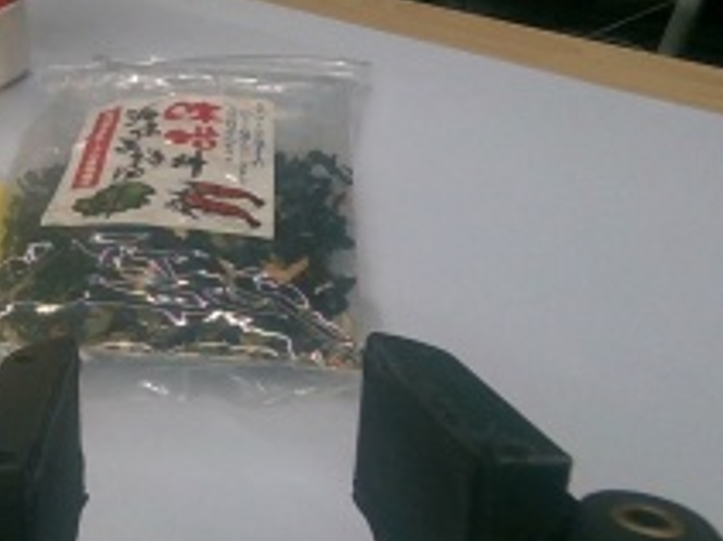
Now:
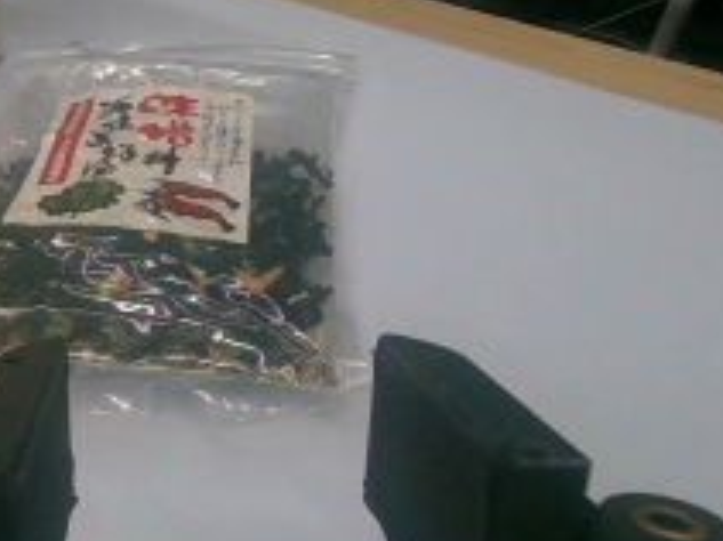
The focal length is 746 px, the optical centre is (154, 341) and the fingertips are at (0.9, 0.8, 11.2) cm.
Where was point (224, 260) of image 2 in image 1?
[252, 253]
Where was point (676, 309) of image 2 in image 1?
[683, 298]
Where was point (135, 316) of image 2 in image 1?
[170, 308]
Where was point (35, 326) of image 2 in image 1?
[76, 320]
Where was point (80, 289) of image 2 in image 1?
[116, 283]
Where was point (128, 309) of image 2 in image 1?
[163, 302]
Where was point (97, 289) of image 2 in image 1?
[133, 283]
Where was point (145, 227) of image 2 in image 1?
[176, 225]
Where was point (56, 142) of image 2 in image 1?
[87, 148]
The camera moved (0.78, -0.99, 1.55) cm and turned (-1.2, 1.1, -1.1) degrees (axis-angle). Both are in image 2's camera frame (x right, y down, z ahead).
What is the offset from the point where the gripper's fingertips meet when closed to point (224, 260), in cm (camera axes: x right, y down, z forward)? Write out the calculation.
Same point in image 1: (252, 253)
Lens distortion: small
With the camera's turn undone = (252, 253) rotated by (1.2, -1.1, 1.1) degrees = (240, 239)
Shift in y = 239 - 260 = -21 px
Pixels from centre = 239 - 341 = -102 px
Depth = (focal length * move down - pixels from centre * move ahead) / shift = (746 * (-0.99) - (-102) * 1.55) / (-21) = (-738.54 - (-158.1)) / (-21) = -580.44 / (-21) = 27.6 cm
Right of the camera = (x - centre x) * depth / focal length = (224 - 154) * 27.6 / 746 = 2.6 cm
Down from the camera = (y - centre y) * depth / focal length = (260 - 341) * 27.6 / 746 = -3.0 cm
From the fingertips = (right, down, depth) - fingertips = (2.6, -3.0, 27.6) - (0.9, 0.8, 11.2) = (1.7, -3.8, 16.4) cm
Would the fingertips close on that exact spot? no
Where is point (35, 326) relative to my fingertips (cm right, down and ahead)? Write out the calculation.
Same point in image 1: (76, 320)
Lens distortion: small
With the camera's turn undone = (76, 320) rotated by (1.2, -1.1, 1.1) degrees = (62, 303)
Shift in x = 62 - 35 = 27 px
Pixels from centre = 62 - 154 = -92 px
Depth = (focal length * move right - pixels from centre * move ahead) / shift = (746 * 0.78 - (-92) * 1.55) / 27 = (581.88 - (-142.6)) / 27 = 724.48 / 27 = 26.8 cm
Right of the camera = (x - centre x) * depth / focal length = (35 - 154) * 26.8 / 746 = -4.3 cm
Down from the camera = (y - centre y) * depth / focal length = (326 - 341) * 26.8 / 746 = -0.5 cm
From the fingertips = (right, down, depth) - fingertips = (-4.3, -0.5, 26.8) - (0.9, 0.8, 11.2) = (-5.2, -1.3, 15.6) cm
Would the fingertips close on that exact spot? no
